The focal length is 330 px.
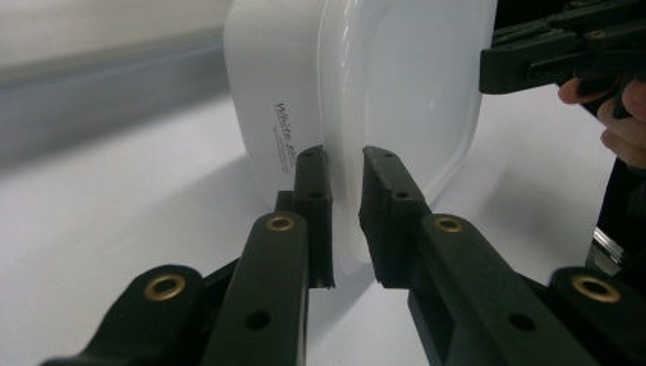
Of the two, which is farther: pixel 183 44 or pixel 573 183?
pixel 573 183

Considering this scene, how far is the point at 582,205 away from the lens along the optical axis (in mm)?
314

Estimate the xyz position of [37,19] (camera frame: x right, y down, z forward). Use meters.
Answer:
(-0.147, -0.084, 0.169)

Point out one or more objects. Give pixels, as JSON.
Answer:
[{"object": "white container", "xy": [396, 92]}]

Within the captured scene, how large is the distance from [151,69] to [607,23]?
253mm

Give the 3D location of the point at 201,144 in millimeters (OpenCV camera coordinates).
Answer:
(-68, -22, 186)

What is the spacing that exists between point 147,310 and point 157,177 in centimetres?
12.8

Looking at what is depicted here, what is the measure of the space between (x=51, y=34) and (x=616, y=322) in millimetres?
240

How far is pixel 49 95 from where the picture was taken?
166mm

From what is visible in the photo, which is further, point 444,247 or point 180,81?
point 180,81

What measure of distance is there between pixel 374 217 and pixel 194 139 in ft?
0.432

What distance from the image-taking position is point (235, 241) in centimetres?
16.5

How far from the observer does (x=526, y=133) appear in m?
0.342

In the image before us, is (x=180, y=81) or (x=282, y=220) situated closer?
(x=282, y=220)

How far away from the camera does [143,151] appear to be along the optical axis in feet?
0.559

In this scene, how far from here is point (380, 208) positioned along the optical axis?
3.48 inches

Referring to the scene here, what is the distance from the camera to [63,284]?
12.8cm

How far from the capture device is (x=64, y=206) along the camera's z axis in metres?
0.143
